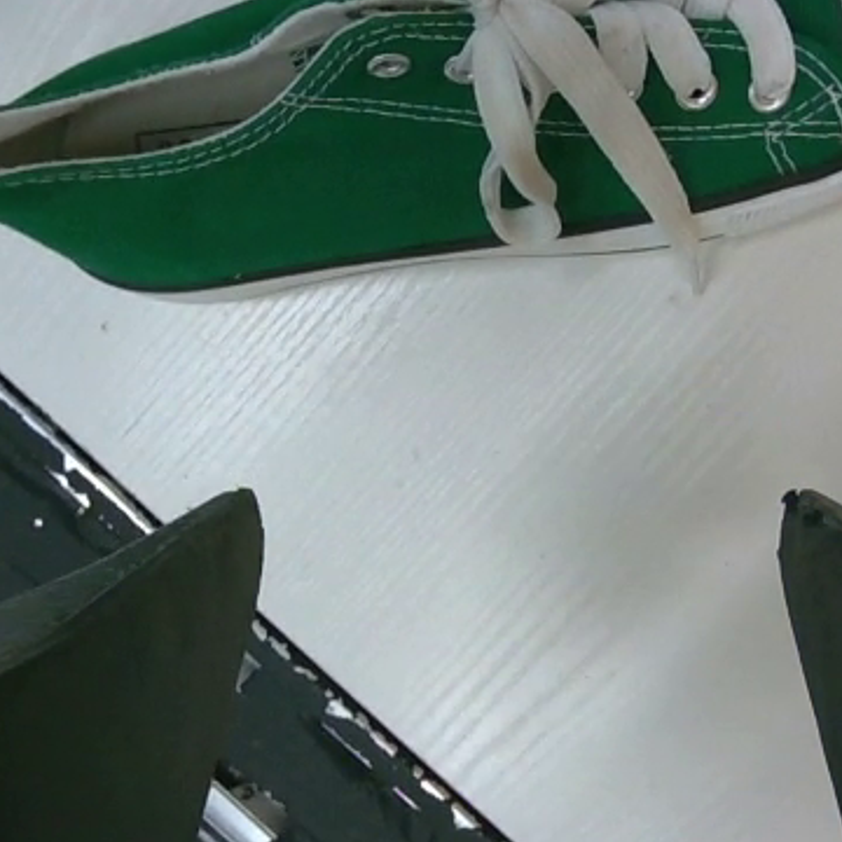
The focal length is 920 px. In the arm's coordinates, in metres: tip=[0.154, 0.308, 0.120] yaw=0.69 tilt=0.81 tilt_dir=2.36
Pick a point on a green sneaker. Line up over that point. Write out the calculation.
Green sneaker: pixel (677, 52)
Spot straight below the gripper: (558, 428)
Error right in the picture ≈ 0.029 m
Error up in the picture ≈ 0.088 m
Picture right, in the arm's axes = (cos(yaw), sin(yaw)) = (cos(0.69), sin(0.69)) = (0.771, 0.637)
Picture up, in the arm's axes = (-sin(yaw), cos(yaw)) = (-0.637, 0.771)
Move = error right * picture right + error up * picture up = 0.029 * (0.771, 0.637) + 0.088 * (-0.637, 0.771) = (-0.034, 0.086) m
New position = tip + move = (0.154, 0.308) + (-0.034, 0.086) = (0.120, 0.394) m
Length of the move = sqrt((-0.034)^2 + 0.086^2) = 0.092 m
Lined up already (within 0.02 m)? 0.092 >= 0.02, so no
